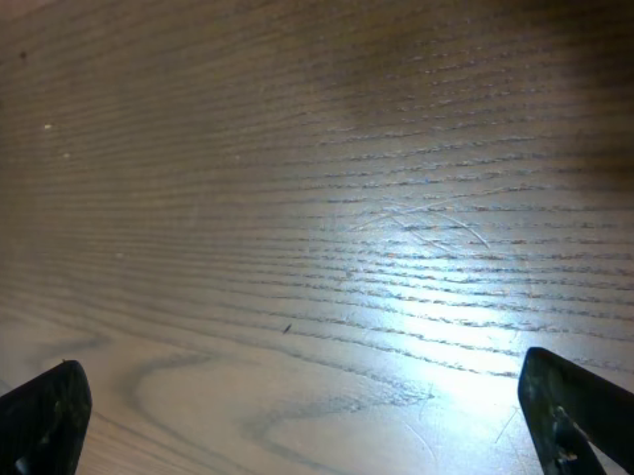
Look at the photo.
How far does the point at column 321, row 116 lie from the point of view of this shot? Answer: Approximately 15.3 cm.
Is the point at column 171, row 316 less than 16 cm from the camera? Answer: No.
Checking: how far is the point at column 126, row 148 from my camera right now? Answer: About 19.5 cm.
Compare the depth of the point at column 245, row 231 and the point at column 548, row 358; which is closer to the camera? Answer: The point at column 548, row 358, by the look of it.
please estimate depth for the point at column 152, row 362 Answer: I'd estimate 24.3 cm.
Range to the point at column 329, row 114? Answer: 15.1 cm from the camera.
